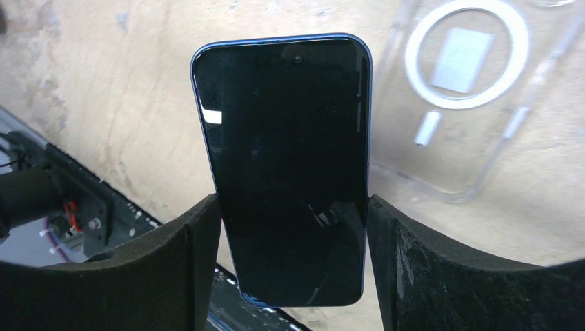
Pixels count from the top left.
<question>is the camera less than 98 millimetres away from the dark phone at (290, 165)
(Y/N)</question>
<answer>N.</answer>
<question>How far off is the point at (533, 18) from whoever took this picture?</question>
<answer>Approximately 140 millimetres.</answer>
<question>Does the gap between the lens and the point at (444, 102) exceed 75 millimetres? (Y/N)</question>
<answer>Y.</answer>
